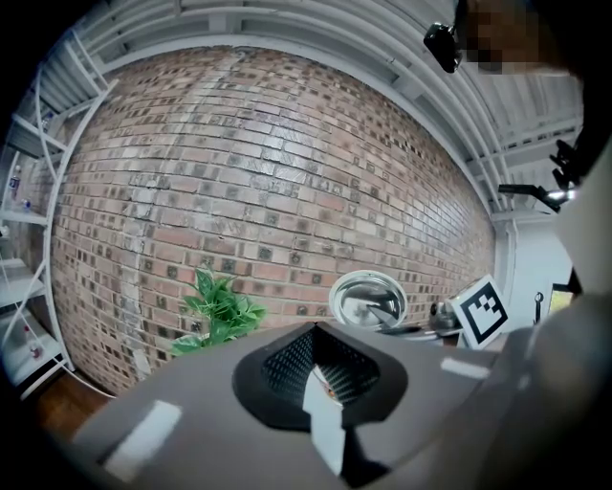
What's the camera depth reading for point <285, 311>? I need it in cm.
49.1cm
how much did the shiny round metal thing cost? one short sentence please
i can't tell its price from a photo.
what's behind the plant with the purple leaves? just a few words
its leaves are green; a wall's behind it
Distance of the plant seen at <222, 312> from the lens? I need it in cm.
28.8cm
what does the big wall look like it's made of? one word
brick
